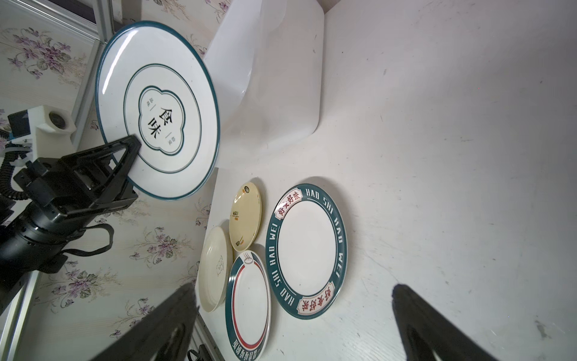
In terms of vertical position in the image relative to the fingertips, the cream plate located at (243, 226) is further up.
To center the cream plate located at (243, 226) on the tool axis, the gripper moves 11.9 cm to the left and 23.3 cm down.
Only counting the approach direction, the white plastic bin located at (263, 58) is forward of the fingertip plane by 22.7 cm.
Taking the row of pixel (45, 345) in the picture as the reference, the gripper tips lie above it.
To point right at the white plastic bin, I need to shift 3.6 cm to the left and 10.1 cm up.
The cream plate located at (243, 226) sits 42.6 cm from the gripper's fingertips.
